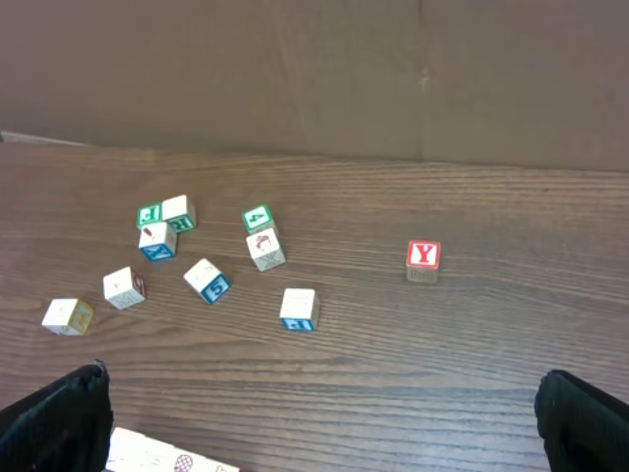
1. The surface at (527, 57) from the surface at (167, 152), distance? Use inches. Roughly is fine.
Roughly 19 in.
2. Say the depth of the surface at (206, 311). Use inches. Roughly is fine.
I'd estimate 18 in.
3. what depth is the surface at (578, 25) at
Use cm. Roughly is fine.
It's 33 cm away.
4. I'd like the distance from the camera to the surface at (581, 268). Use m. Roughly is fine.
Looks like 0.39 m.
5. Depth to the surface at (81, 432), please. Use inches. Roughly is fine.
I'd say 3 in.
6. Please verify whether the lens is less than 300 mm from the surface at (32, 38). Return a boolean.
false
